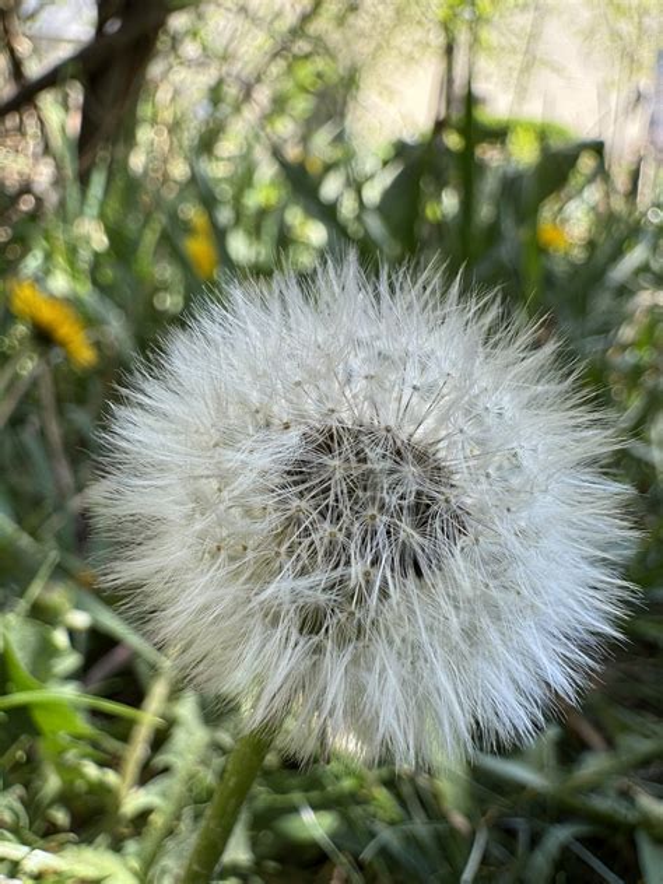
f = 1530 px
distance from camera to the surface at <249, 586>?
Close to 27.8 centimetres.
camera to the blurred yellow bloom near <52, 321> longer than camera to the surface at <55, 722>? Answer yes or no.
Yes
Find the distance between the surface at <494, 686> and the blurred yellow bloom near <52, 321>.
It comes to 20.6 centimetres.
Need depth of the surface at <494, 686> from the camera.
28.0 centimetres or so.
